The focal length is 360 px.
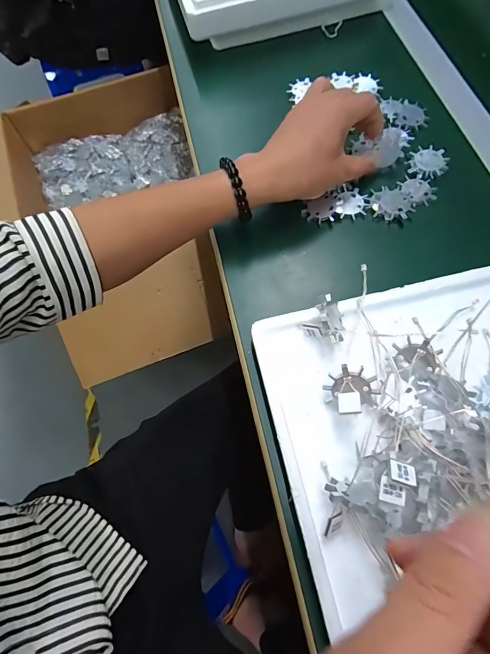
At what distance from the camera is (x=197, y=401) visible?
564mm

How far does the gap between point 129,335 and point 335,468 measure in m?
0.457

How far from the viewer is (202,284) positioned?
636 mm

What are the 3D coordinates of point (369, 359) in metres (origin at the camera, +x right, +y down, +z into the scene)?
(0.103, 0.027, 0.300)

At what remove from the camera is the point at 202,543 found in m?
0.474

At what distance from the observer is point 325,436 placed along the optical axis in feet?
0.913

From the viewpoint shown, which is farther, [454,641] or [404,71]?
[404,71]

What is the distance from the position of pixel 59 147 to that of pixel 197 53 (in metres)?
0.531

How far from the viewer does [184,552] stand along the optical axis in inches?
18.28

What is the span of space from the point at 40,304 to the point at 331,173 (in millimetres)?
282

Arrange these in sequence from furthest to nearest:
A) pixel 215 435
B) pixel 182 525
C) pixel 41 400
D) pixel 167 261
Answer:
1. pixel 41 400
2. pixel 167 261
3. pixel 215 435
4. pixel 182 525

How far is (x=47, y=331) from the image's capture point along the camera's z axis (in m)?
0.939

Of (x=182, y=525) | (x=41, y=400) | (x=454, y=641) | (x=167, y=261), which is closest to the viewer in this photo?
(x=454, y=641)

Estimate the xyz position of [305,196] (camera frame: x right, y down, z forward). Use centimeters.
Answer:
(5.6, -12.2, 33.7)

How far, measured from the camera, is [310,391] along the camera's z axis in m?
0.289

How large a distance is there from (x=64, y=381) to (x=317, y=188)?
0.924 metres

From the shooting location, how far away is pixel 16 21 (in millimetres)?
873

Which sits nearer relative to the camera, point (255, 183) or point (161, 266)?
point (255, 183)

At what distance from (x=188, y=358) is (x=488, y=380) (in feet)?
2.852

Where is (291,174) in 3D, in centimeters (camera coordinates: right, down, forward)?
(4.0, -13.1, 30.9)

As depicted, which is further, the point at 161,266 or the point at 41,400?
the point at 41,400

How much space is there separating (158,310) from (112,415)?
55.4 centimetres

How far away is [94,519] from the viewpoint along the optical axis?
0.417 m
